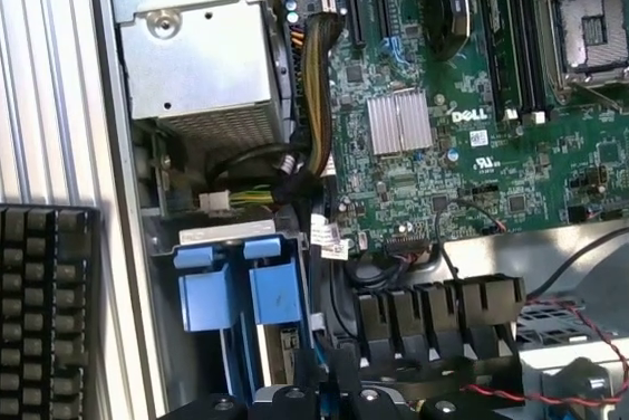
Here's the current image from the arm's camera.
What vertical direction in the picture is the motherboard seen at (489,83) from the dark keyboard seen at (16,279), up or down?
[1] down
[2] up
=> [2]
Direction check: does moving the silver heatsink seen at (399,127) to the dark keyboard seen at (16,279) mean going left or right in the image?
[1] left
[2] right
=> [1]
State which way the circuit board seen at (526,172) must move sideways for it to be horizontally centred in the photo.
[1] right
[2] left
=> [2]
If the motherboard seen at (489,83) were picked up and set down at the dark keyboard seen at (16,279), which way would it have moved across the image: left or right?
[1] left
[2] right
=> [1]
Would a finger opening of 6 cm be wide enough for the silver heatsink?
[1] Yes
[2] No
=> [1]
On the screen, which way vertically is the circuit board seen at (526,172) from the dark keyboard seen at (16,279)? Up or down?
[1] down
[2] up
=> [2]
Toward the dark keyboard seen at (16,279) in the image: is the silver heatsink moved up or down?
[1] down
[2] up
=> [1]
